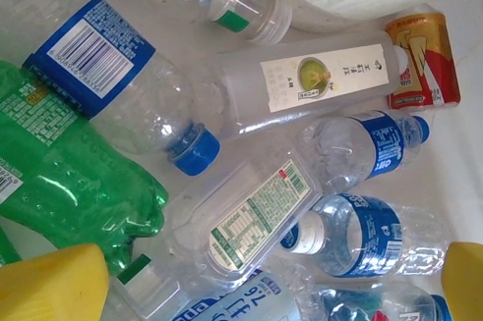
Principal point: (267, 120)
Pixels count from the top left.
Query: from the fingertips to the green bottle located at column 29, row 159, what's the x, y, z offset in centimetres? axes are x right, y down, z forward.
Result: (-10.6, -1.8, 7.5)
